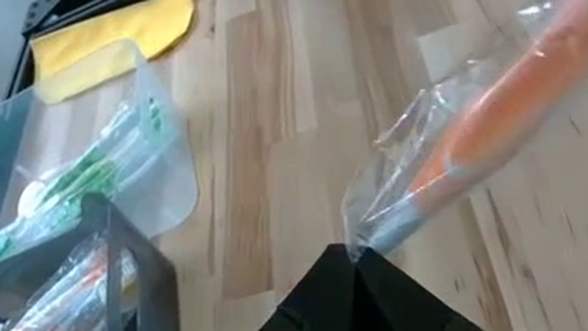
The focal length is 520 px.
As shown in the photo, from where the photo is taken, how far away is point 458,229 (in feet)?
1.00

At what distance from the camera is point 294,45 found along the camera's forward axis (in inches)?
18.00

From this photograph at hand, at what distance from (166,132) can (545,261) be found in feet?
0.97

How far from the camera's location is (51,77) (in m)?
0.57

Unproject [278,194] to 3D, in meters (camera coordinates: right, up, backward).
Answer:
(-0.011, -0.021, -0.372)

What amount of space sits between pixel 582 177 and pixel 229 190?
238mm

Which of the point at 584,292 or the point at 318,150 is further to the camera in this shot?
the point at 318,150

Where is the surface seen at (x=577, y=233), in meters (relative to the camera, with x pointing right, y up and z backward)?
(0.155, -0.037, -0.275)

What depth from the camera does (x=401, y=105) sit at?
0.37m

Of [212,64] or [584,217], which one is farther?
[212,64]

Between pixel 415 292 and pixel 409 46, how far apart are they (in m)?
0.35

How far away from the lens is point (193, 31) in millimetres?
534

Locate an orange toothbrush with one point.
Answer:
(541, 73)

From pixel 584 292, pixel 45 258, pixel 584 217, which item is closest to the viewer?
pixel 584 292

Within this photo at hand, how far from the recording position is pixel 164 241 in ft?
1.28

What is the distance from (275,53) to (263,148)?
0.10 m

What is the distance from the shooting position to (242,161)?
1.330ft

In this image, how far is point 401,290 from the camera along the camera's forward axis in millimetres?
83
